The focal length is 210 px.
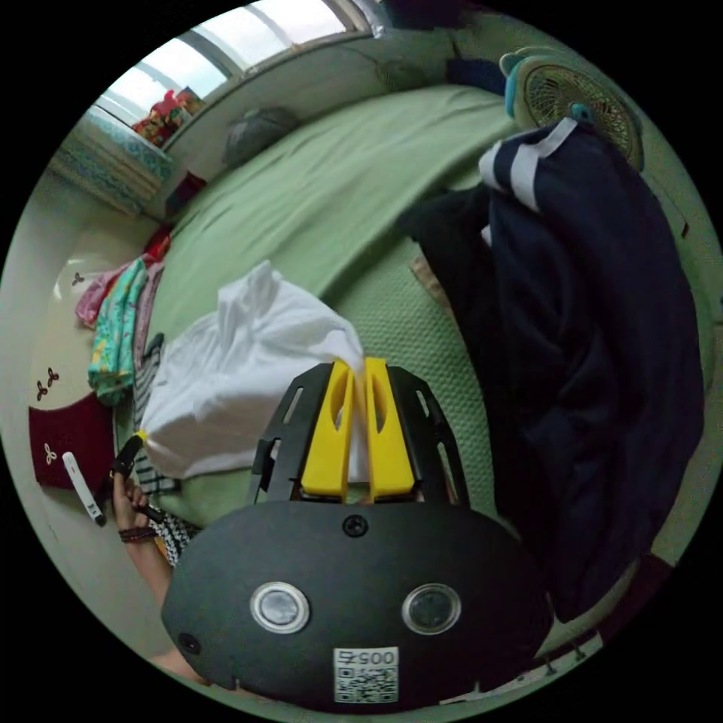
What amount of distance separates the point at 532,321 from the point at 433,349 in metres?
0.13

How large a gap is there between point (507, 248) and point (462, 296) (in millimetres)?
45

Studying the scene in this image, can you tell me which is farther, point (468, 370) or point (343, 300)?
point (343, 300)

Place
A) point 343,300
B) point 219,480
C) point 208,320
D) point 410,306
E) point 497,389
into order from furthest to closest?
1. point 208,320
2. point 219,480
3. point 343,300
4. point 410,306
5. point 497,389

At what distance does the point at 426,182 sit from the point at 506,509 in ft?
1.26

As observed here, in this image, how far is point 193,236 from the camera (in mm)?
536

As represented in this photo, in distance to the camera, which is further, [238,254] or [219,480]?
[238,254]

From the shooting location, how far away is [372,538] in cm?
4.2

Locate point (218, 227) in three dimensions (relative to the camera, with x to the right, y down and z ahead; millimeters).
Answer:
(-428, -411, 454)

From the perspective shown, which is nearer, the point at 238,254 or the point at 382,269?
the point at 382,269

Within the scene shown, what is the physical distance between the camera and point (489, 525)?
42 millimetres

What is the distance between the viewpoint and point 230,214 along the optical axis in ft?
1.50

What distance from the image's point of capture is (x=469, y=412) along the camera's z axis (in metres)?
0.17

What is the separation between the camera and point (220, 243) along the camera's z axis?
0.41 metres

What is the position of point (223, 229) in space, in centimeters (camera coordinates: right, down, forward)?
(-39.0, -38.3, 43.4)

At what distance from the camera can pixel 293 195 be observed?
351 mm

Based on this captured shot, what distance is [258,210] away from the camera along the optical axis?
1.275 feet

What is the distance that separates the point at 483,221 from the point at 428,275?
0.10 meters

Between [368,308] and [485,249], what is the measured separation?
0.451 feet

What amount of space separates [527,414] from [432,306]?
0.477ft

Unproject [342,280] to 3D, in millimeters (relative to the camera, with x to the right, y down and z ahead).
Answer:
(-24, -101, 234)

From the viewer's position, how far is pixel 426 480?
0.198ft

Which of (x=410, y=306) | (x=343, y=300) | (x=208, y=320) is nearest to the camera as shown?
(x=410, y=306)
